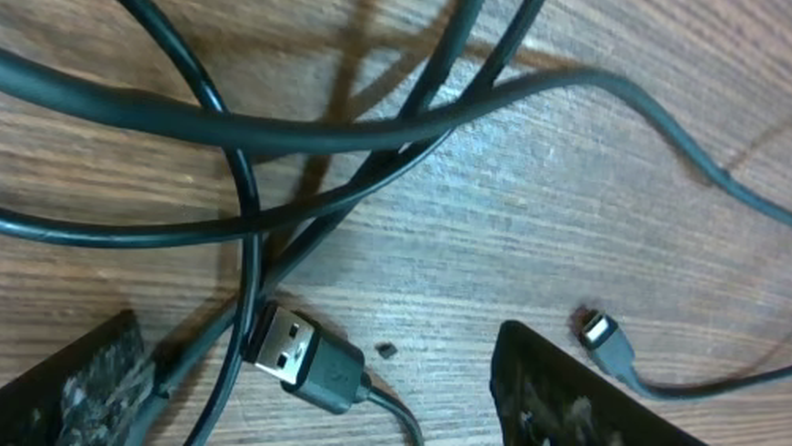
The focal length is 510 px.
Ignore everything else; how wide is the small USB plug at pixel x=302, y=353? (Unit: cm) 1.4 cm
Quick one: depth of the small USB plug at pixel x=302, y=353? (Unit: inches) 4.3 in
